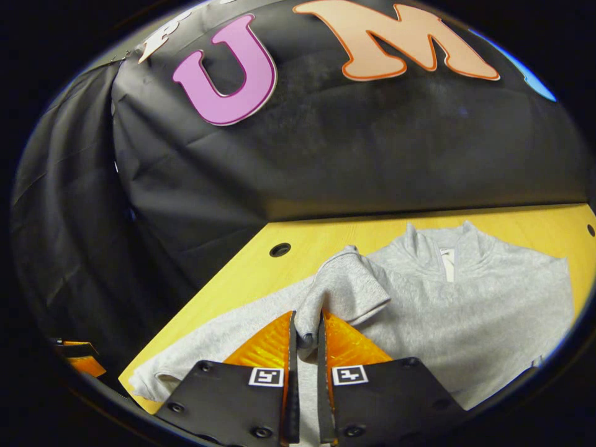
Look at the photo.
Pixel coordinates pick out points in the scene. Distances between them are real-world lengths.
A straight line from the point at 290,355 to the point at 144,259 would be 82 centimetres long.
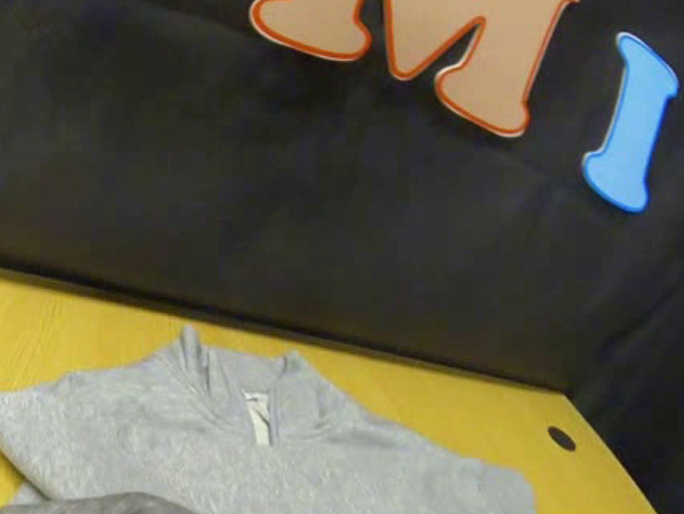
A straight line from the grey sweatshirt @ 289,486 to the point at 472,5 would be 50 centimetres long.
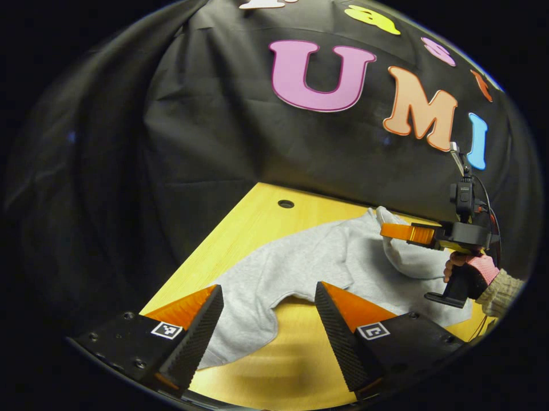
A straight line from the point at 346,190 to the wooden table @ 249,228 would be 39 centimetres long.
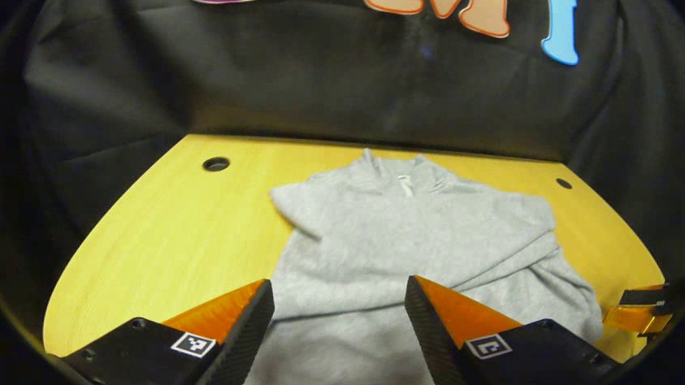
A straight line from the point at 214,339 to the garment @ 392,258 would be 23 centimetres long.
